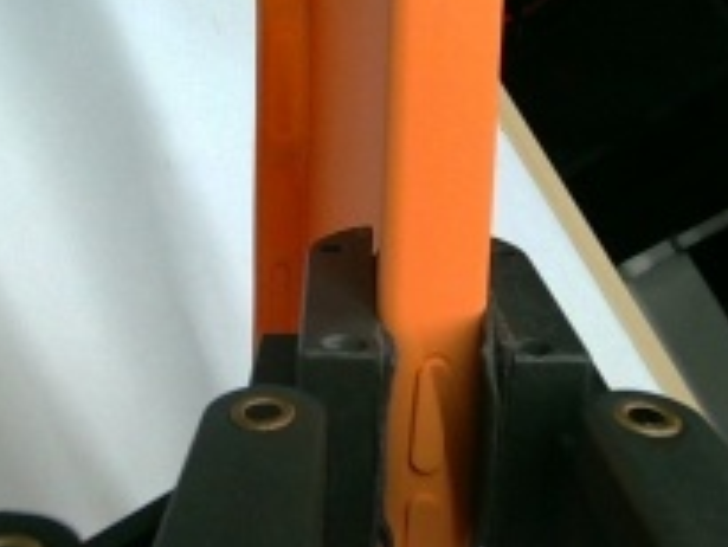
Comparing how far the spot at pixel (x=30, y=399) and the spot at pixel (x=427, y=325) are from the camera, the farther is the spot at pixel (x=30, y=399).
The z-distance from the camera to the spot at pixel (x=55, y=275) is 181 mm.
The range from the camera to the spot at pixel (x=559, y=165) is 1485 mm.
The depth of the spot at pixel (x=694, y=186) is 1494 mm.
